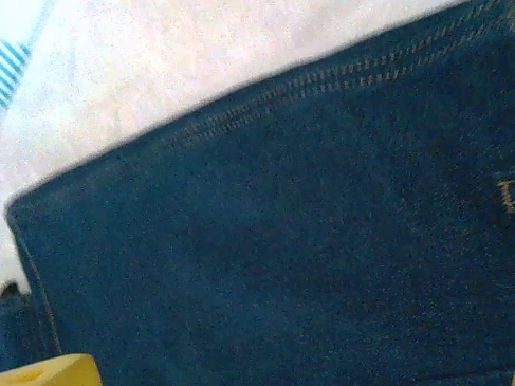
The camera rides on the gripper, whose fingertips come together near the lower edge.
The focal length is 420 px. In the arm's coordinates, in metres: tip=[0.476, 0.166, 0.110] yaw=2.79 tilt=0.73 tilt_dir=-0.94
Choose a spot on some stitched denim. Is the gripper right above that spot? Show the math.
Stitched denim: at (314, 238)
Where the gripper would land: (430, 297)
Offset right in the image ≈ -0.048 m
Offset up in the image ≈ 0.020 m
Image right, in the arm's axes = (cos(yaw), sin(yaw)) = (cos(2.79), sin(2.79)) = (-0.939, 0.344)
Image up, in the arm's axes = (-sin(yaw), cos(yaw)) = (-0.344, -0.939)
Move = offset right * image right + offset up * image up = -0.048 * (-0.939, 0.344) + 0.020 * (-0.344, -0.939) = (0.038, -0.035) m
Goal = tip + move = (0.476, 0.166) + (0.038, -0.035) = (0.514, 0.131) m
Length of the move = sqrt(0.038^2 + (-0.035)^2) = 0.052 m
Lined up (within 0.02 m)? 0.052 >= 0.02, so no
